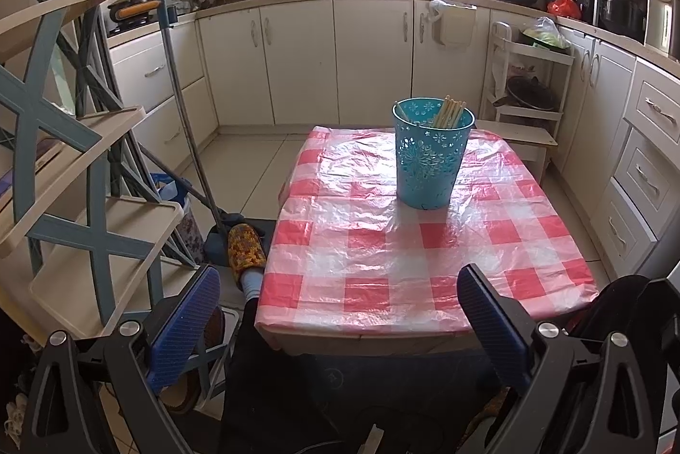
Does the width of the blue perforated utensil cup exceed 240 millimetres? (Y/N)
N
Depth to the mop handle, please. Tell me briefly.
Roughly 598 millimetres.
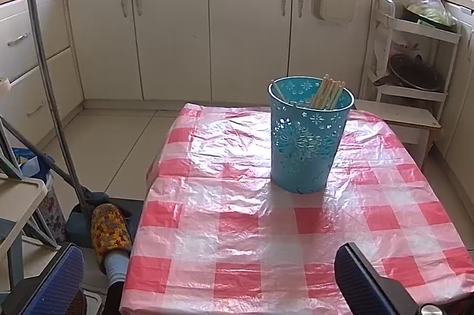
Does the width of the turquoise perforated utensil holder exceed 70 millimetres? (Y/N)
Y
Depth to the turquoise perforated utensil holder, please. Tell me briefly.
Roughly 426 millimetres.
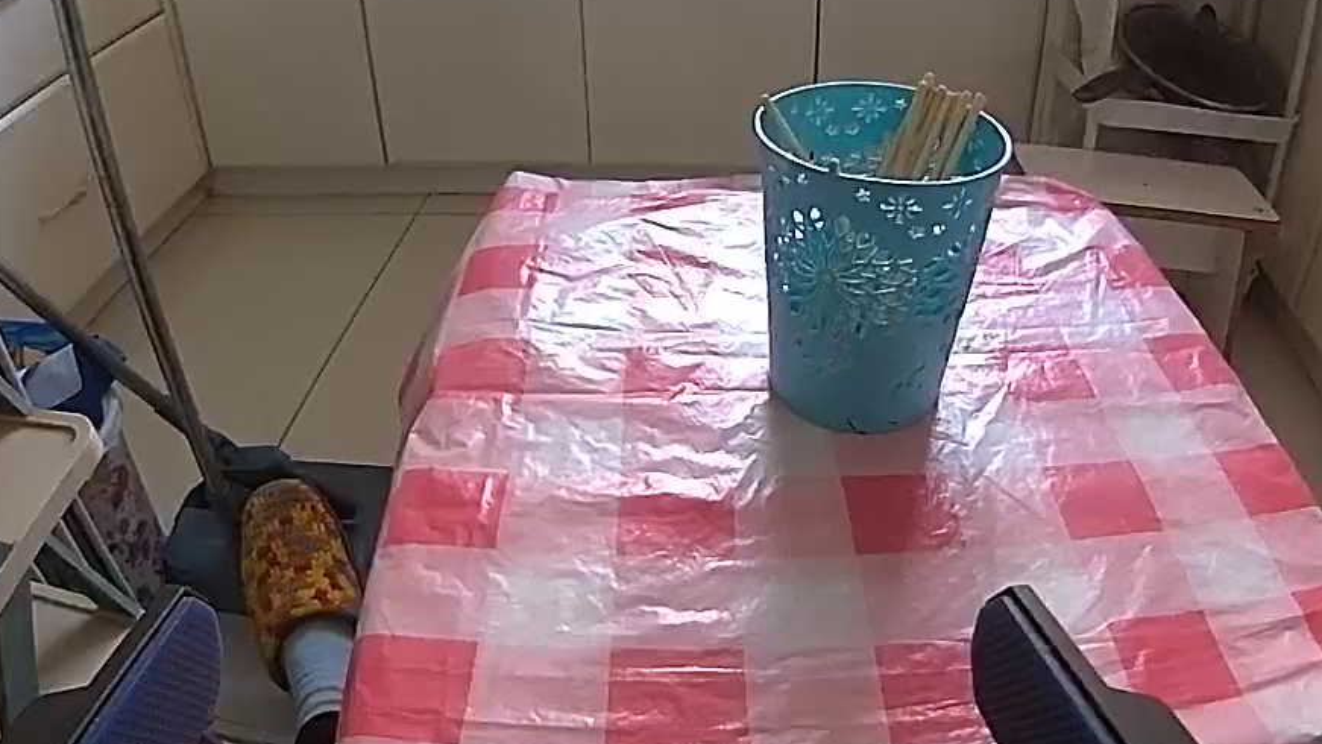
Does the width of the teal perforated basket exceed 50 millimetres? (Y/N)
Y
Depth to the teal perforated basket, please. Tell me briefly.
Roughly 431 millimetres.
